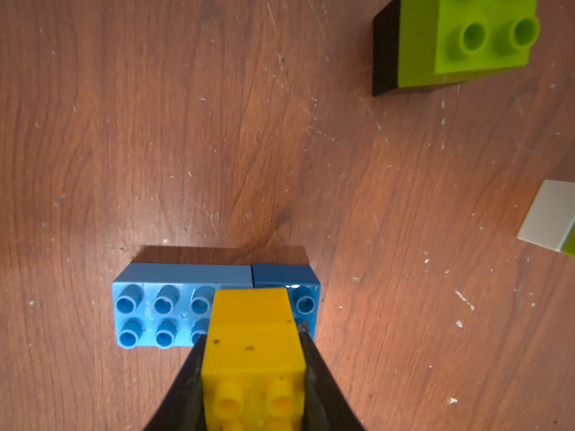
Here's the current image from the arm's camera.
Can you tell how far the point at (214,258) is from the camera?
roughly 11.8 centimetres

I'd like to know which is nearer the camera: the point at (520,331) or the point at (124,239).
the point at (124,239)

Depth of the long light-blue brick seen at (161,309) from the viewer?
roughly 9.9 centimetres

